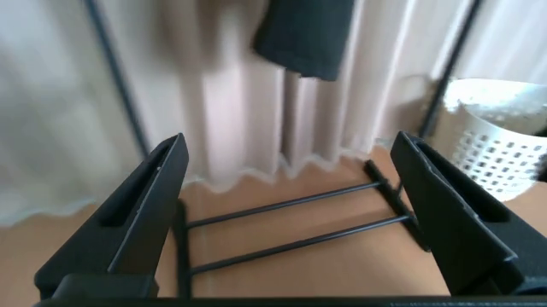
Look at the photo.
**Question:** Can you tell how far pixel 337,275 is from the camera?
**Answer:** 83.5 centimetres

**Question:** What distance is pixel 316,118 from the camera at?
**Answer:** 108.6 centimetres

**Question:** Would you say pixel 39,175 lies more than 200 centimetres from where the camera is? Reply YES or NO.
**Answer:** NO

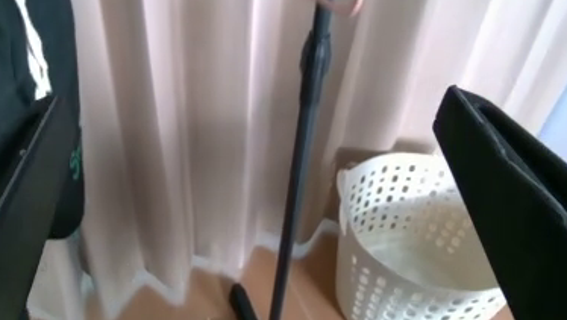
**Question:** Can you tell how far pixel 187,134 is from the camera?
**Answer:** 102.3 centimetres

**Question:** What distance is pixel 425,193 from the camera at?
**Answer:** 131.5 centimetres

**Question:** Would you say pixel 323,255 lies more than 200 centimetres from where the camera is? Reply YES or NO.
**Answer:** NO

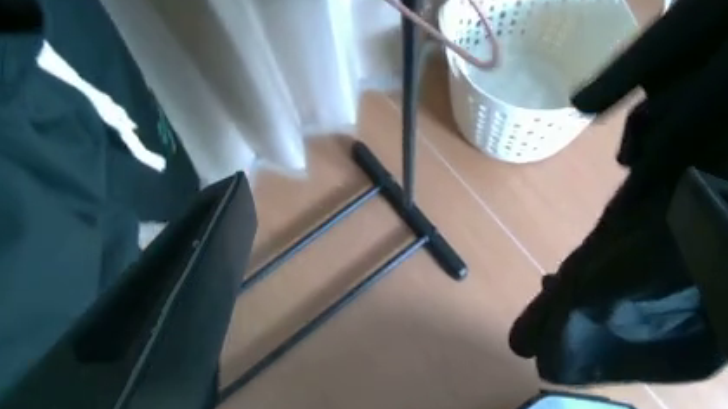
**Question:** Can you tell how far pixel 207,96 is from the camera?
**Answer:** 106.6 centimetres

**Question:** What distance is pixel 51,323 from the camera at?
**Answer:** 31.7 centimetres

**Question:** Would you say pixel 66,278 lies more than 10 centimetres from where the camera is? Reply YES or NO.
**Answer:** YES

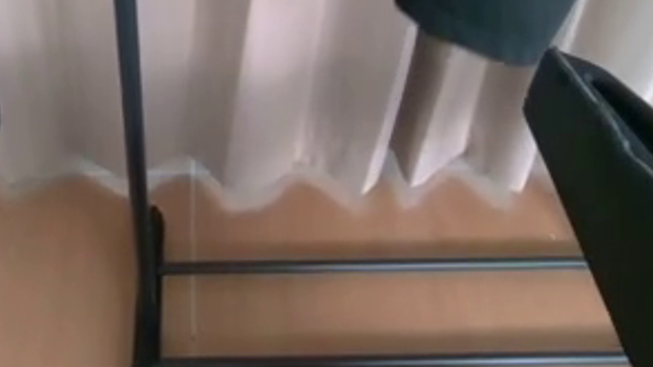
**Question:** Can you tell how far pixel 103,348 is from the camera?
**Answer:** 106.6 centimetres

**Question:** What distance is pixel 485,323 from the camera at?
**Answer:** 118.0 centimetres

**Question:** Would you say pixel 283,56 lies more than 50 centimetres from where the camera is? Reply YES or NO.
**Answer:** YES

